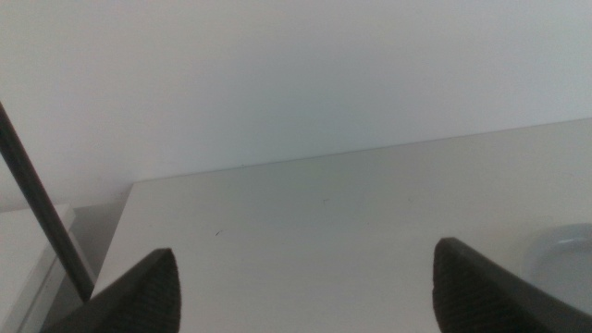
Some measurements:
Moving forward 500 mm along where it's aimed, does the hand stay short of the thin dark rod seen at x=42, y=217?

no

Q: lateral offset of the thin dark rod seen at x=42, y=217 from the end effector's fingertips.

left: 26.4 cm

